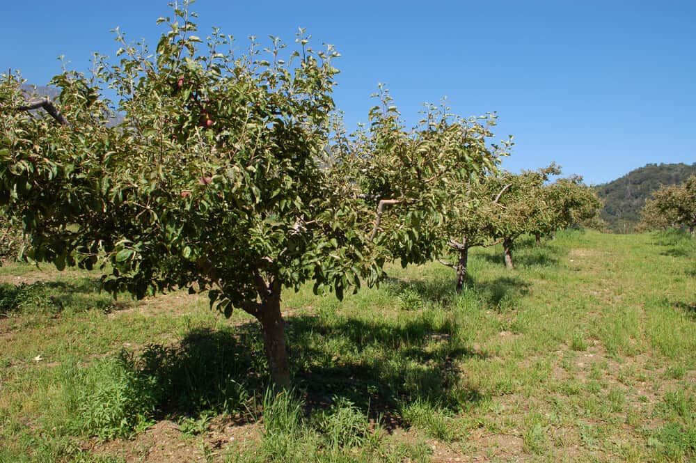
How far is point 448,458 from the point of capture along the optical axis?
4391 mm

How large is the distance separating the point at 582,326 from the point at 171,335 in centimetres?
770

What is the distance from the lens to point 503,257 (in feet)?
57.2

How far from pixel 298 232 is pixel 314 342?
3798 mm

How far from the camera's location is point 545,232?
14.7m

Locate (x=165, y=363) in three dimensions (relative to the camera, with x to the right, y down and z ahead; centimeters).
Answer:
(-230, 167, 563)

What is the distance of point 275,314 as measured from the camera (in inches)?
196

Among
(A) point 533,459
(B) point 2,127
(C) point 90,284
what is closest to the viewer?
(B) point 2,127

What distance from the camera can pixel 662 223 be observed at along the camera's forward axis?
30672 millimetres

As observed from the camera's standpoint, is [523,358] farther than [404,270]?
No

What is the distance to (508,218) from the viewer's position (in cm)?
1079

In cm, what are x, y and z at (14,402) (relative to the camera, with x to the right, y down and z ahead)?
(-380, 194, 507)

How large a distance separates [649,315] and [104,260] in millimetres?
10063

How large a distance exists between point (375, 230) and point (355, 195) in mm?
610

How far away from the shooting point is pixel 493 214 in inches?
402

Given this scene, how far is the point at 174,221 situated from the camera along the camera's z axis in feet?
10.0

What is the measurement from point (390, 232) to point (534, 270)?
11.7 metres

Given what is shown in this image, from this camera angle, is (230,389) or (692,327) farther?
(692,327)

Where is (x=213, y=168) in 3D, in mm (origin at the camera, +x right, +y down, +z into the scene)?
(-895, -421, 2957)

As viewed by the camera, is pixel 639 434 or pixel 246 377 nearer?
pixel 639 434

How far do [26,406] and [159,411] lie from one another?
4.78 feet

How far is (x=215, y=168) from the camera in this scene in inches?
116

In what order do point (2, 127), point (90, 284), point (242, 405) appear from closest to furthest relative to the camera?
point (2, 127)
point (242, 405)
point (90, 284)
